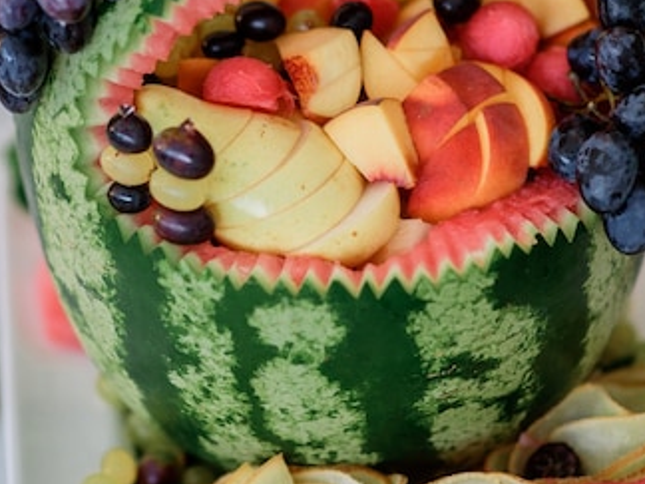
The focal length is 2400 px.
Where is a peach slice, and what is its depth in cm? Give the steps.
Pixel: (474, 164)
Opposite edges: (411, 216), (522, 120)
Apparent size = √((522 − 411)² + (216 − 120)²) = 147 px
Actual size ≈ 5.8 cm
Distance from the camera = focal length × actual size / apparent size = 2400 × 5.8 / 147 = 94.7 cm
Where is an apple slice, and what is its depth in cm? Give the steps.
Pixel: (359, 228)
Opposite edges: (287, 253), (399, 198)
Apparent size = √((399 − 287)² + (253 − 198)²) = 125 px
Actual size ≈ 4.9 cm
Distance from the camera = focal length × actual size / apparent size = 2400 × 4.9 / 125 = 94.1 cm
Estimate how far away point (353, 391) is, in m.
0.95
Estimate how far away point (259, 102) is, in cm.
94.1
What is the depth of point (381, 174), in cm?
94.6
